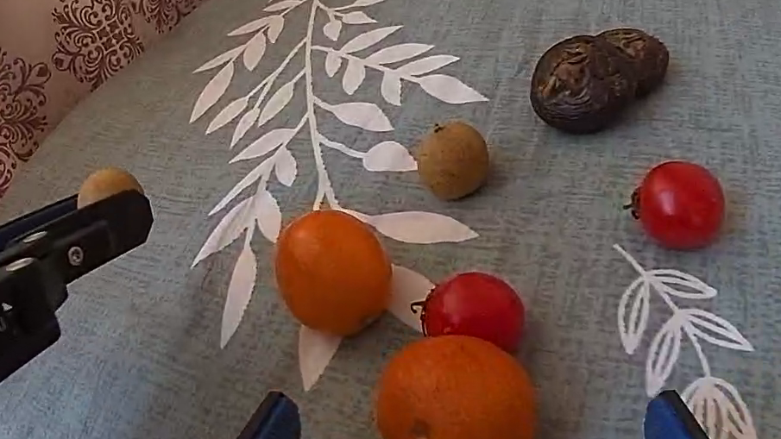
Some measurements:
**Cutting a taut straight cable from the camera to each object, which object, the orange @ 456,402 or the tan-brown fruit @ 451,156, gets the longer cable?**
the tan-brown fruit

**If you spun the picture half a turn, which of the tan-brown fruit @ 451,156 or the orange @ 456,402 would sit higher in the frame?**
the orange

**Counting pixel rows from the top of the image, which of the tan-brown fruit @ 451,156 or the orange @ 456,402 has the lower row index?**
the tan-brown fruit

